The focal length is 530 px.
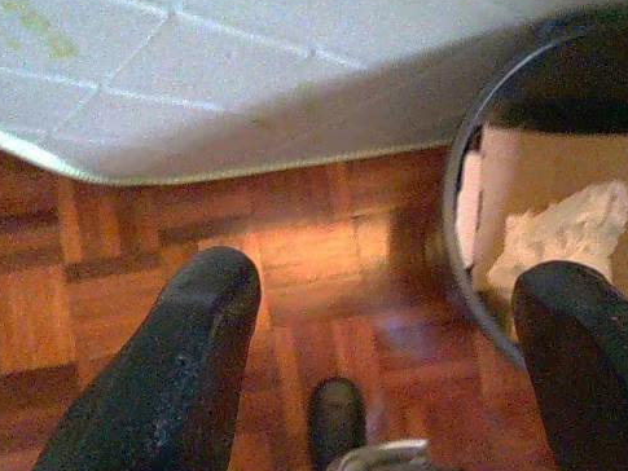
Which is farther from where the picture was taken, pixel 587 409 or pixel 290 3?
pixel 290 3

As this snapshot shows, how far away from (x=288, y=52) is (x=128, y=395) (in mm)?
338

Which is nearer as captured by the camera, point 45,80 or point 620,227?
point 45,80

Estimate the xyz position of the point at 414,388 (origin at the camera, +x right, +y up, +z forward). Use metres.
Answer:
(0.122, -0.188, 0.620)

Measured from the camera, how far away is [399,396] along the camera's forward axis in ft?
2.033

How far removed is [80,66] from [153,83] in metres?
0.052

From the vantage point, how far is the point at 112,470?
5.6 centimetres

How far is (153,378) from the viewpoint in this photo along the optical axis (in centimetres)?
6.4

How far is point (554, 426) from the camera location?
85 mm

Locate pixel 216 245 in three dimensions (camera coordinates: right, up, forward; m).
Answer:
(-0.119, -0.014, 0.650)

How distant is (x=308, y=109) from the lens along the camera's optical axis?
1.566 feet

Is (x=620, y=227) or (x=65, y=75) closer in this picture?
(x=65, y=75)

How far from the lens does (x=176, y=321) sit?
73 millimetres

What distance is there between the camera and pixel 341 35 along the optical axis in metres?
0.357

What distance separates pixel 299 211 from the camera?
2.117ft

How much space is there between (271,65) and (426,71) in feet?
0.441

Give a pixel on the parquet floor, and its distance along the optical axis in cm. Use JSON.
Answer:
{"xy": [52, 307], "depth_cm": 65.6}

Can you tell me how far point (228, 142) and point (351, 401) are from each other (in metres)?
0.322
